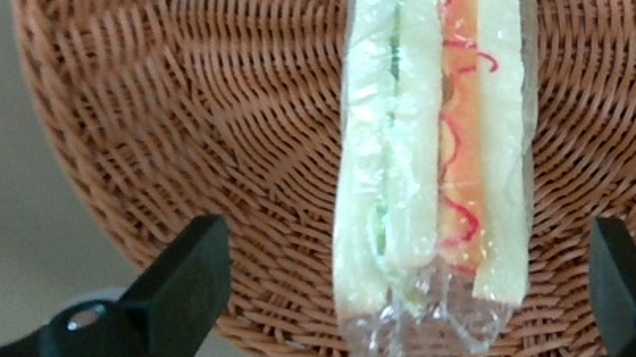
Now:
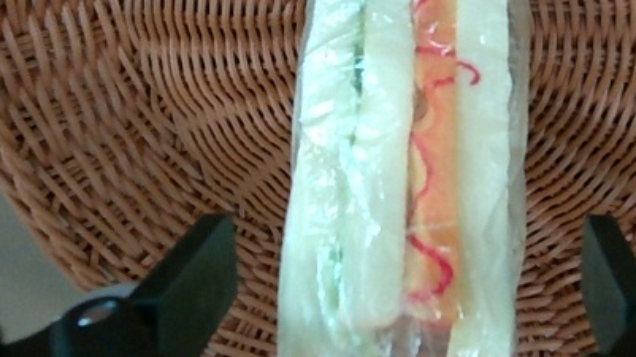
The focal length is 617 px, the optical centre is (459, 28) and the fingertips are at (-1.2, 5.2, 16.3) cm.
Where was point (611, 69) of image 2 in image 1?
[607, 65]
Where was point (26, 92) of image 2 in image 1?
[87, 84]
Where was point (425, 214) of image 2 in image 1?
[455, 176]
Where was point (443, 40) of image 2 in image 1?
[466, 34]
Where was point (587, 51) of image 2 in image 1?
[585, 49]
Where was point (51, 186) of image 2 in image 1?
[108, 168]
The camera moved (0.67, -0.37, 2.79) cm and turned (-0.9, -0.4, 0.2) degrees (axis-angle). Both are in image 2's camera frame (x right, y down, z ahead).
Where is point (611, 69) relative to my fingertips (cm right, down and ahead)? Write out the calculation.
Same point in image 1: (607, 65)
Lens distortion: small
Without the rotation = (607, 65) rotated by (0.9, 0.4, -0.2) degrees = (612, 55)
Parallax in y = 55 - 69 = -14 px
Pixels from centre = 55 - 28 = 27 px
Depth = (focal length * move down - pixels from centre * move ahead) / parallax = (617 * (-0.37) - 27 * 2.79) / (-14) = (-228.29 - 75.33) / (-14) = -303.62 / (-14) = 21.7 cm
Right of the camera = (x - centre x) * depth / focal length = (611 - 459) * 21.7 / 617 = 5.3 cm
Down from the camera = (y - centre y) * depth / focal length = (69 - 28) * 21.7 / 617 = 1.4 cm
From the fingertips = (right, down, depth) - fingertips = (5.3, 1.4, 21.7) - (-1.2, 5.2, 16.3) = (6.5, -3.8, 5.4) cm
Would the fingertips close on that exact spot? no
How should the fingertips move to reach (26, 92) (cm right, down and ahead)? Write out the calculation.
Same point in image 1: (87, 84)
Lens distortion: small
Without the rotation = (87, 84) rotated by (0.9, 0.4, -0.2) degrees = (94, 75)
Parallax in x = 94 - 26 = 68 px
Pixels from centre = 94 - 459 = -365 px
Depth = (focal length * move right - pixels from centre * move ahead) / parallax = (617 * 0.67 - (-365) * 2.79) / 68 = (413.39 - (-1018.35)) / 68 = 1431.74 / 68 = 21.1 cm
Right of the camera ≈ -15.0 cm
Down from the camera ≈ 2.2 cm
From the fingertips = (right, down, depth) - fingertips = (-15.0, 2.2, 21.1) - (-1.2, 5.2, 16.3) = (-13.8, -3.0, 4.8) cm
Would the fingertips close on that exact spot? no
